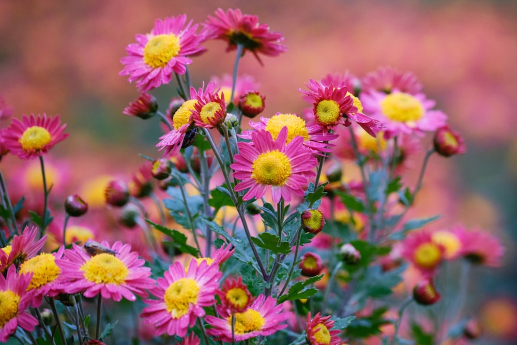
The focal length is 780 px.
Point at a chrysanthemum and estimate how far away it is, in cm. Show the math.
Position in the image: (293, 131)
Endpoints: (249, 122), (336, 137)
Size in pixels = √((336 − 249)² + (137 − 122)²) = 88 px
Actual size ≈ 4.4 cm
Distance = focal length × actual size ÷ size in pixels = 780 × 4.4 ÷ 88 = 39.0 cm
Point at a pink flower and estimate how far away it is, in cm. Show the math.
Position in the image: (105, 273)
Endpoints: (57, 264), (154, 280)
Size in pixels = √((154 − 57)² + (280 − 264)²) = 98 px
Actual size ≈ 4.7 cm
Distance = focal length × actual size ÷ size in pixels = 780 × 4.7 ÷ 98 = 37.4 cm
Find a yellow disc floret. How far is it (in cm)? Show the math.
Position in the image: (105, 269)
Endpoints: (80, 266), (128, 272)
Size in pixels = √((128 − 80)² + (272 − 266)²) = 48 px
Actual size ≈ 2.3 cm
Distance = focal length × actual size ÷ size in pixels = 780 × 2.3 ÷ 48 = 37.4 cm
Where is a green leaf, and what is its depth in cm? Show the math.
Position in the image: (272, 243)
Endpoints: (252, 237), (290, 250)
Size in pixels = √((290 − 252)² + (250 − 237)²) = 40 px
Actual size ≈ 2.0 cm
Distance = focal length × actual size ÷ size in pixels = 780 × 2.0 ÷ 40 = 39.0 cm
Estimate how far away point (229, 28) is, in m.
0.488
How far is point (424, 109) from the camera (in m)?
0.560
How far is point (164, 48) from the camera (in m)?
0.455
